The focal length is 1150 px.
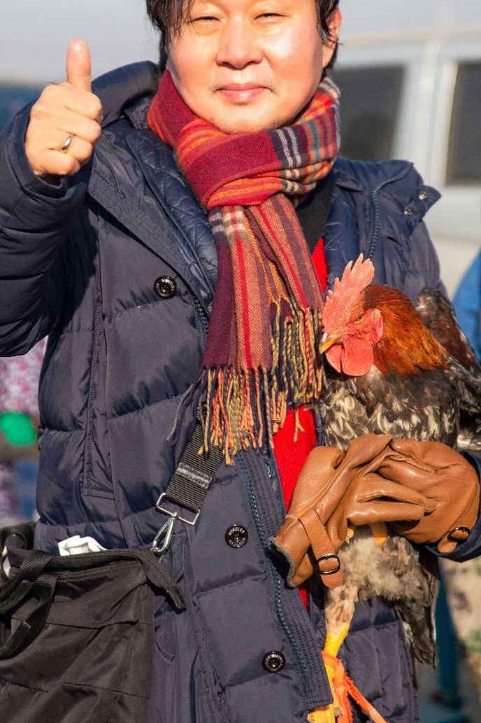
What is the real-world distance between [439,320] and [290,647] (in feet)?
2.17

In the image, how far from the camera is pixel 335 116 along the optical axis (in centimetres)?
202

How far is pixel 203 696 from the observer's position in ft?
5.83

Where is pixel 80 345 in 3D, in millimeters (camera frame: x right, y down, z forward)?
(-253, -26, 1803)

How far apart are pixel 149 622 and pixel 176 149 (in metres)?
0.77

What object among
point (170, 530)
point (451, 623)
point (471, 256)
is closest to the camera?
point (170, 530)

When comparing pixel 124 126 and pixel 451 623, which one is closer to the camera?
pixel 124 126

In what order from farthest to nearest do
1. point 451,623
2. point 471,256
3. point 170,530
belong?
1. point 471,256
2. point 451,623
3. point 170,530

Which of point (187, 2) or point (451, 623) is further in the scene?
point (451, 623)

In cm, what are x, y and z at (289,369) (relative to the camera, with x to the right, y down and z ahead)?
(8, 1, 189)

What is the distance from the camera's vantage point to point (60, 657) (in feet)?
5.86

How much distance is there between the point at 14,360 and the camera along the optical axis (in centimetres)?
406

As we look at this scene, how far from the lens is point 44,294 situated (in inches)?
69.8

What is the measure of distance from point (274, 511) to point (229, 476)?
0.09m

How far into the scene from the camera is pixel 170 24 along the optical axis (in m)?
1.95

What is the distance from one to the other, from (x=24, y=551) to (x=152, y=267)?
50 cm

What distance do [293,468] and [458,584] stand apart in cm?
127

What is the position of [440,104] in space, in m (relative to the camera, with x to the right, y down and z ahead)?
(1.06, -1.36, 6.08)

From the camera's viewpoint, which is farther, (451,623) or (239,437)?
(451,623)

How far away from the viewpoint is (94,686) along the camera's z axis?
1751 millimetres

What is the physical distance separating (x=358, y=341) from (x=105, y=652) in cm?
64

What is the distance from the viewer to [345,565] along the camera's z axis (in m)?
1.93

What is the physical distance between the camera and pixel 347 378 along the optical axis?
1964 mm
